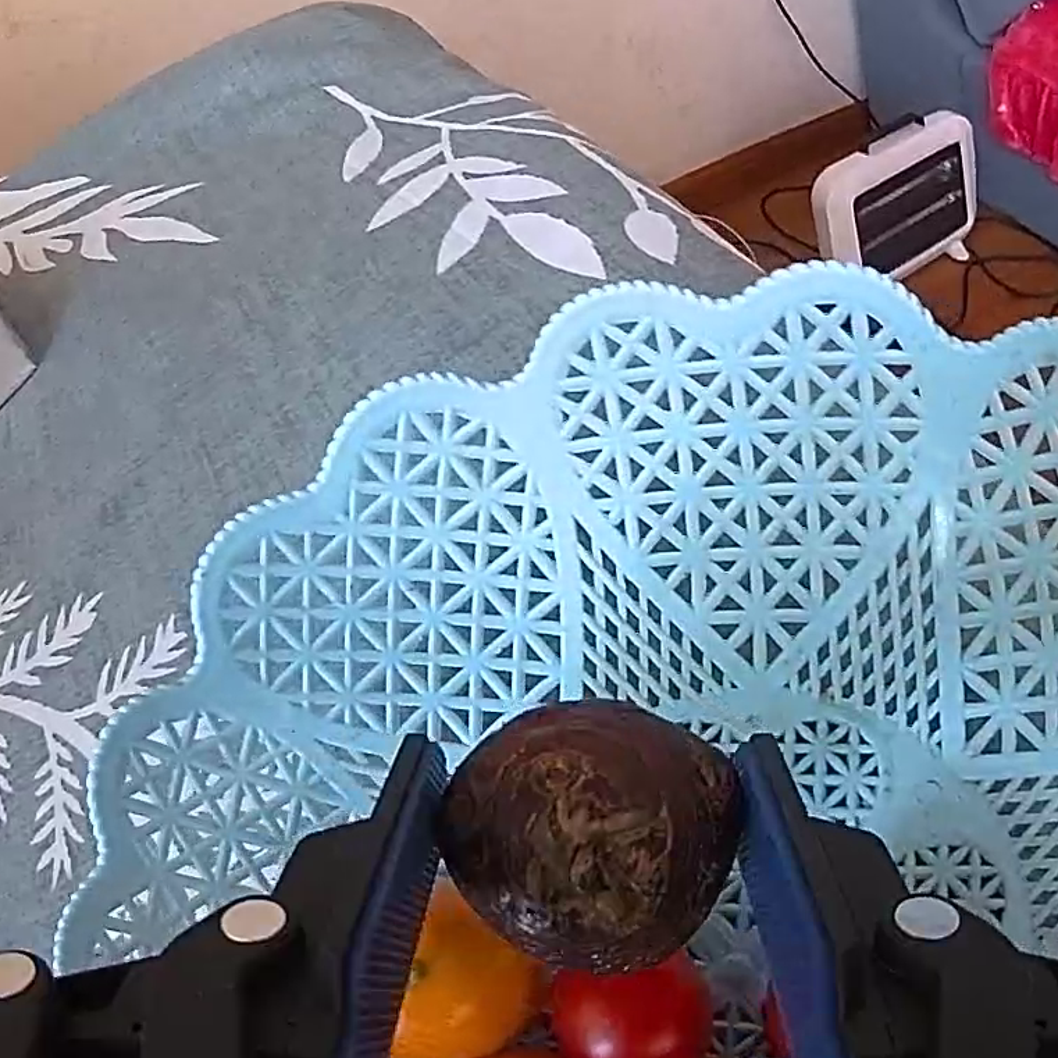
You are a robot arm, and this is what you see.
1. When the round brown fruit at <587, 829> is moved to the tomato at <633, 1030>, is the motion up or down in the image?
Down.
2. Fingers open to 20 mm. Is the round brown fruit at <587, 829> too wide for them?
Yes.
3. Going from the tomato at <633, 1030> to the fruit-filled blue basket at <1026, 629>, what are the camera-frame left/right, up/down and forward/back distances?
70 mm right, 59 mm up and 19 mm forward.
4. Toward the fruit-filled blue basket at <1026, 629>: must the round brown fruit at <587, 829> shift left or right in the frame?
Right.
